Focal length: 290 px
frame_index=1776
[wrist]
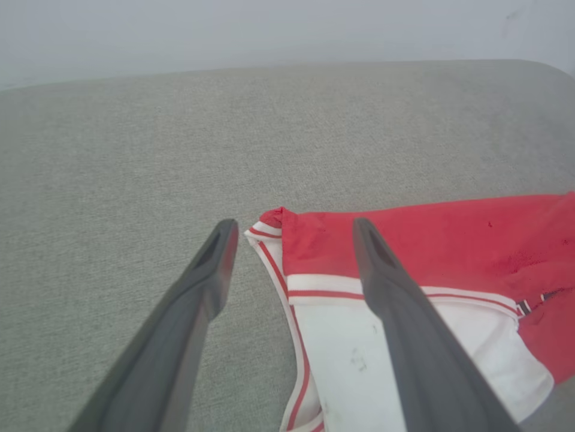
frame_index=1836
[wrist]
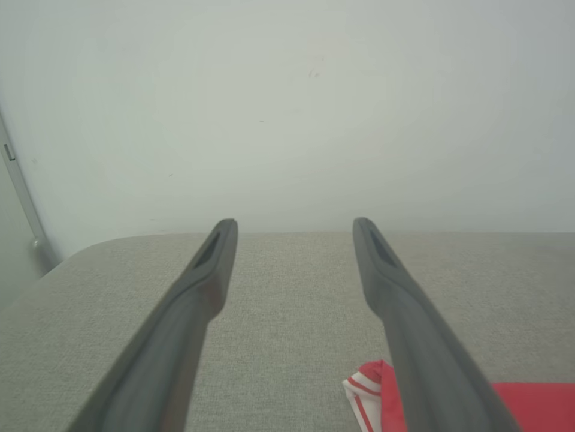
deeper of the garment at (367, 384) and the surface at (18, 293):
surface at (18, 293)
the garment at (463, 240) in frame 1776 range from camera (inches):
10
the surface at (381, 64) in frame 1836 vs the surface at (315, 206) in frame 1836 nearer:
surface at (381, 64) in frame 1836
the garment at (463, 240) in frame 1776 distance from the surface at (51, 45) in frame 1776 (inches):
27
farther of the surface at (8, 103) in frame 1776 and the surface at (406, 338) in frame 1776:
surface at (8, 103) in frame 1776
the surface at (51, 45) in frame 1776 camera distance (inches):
19
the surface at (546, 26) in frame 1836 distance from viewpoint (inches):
20
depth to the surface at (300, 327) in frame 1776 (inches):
8
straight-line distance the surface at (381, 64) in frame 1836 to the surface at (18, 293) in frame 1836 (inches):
36
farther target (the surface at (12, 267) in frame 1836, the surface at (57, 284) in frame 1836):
surface at (12, 267) in frame 1836
